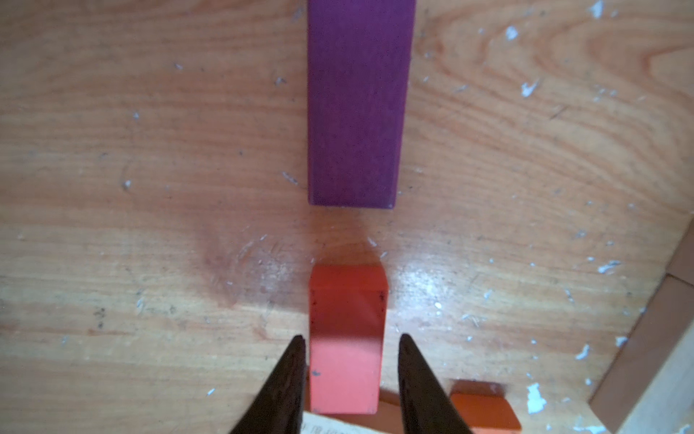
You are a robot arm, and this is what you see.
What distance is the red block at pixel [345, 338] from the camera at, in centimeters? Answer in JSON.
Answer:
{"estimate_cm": 8.9}
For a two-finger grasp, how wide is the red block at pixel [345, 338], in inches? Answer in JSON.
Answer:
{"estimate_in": 1.1}
